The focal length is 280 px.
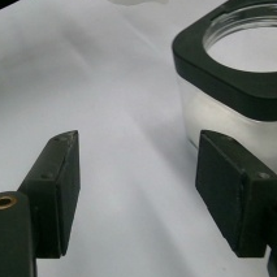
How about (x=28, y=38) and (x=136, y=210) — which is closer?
(x=136, y=210)

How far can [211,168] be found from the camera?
9.3cm

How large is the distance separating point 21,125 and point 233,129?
19.8cm

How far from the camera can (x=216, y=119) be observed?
6.18 inches

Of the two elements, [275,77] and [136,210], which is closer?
[275,77]

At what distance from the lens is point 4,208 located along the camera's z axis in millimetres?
64

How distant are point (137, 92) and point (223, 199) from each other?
7.16 inches

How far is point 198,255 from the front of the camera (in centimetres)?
16.3

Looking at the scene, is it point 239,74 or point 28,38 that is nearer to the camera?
point 239,74

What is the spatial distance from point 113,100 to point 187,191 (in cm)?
11.1

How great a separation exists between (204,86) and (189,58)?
1.6cm

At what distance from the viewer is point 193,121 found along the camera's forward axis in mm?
189

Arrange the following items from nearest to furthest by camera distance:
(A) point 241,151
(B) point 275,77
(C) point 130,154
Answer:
(A) point 241,151, (B) point 275,77, (C) point 130,154

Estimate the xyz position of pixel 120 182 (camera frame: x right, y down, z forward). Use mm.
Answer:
(-13, 32, 202)

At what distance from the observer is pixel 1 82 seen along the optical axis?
0.317 m

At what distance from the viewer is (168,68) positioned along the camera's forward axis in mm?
267

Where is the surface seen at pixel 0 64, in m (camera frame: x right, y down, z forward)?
(-0.174, -0.094, 0.343)

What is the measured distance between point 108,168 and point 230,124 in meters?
0.099

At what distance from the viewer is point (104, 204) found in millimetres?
193

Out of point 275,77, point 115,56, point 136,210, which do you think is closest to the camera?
point 275,77

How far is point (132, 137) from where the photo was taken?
0.226 metres

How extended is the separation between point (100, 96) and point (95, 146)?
5.7 cm

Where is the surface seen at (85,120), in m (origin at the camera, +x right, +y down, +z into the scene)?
(-0.048, -0.016, 0.249)
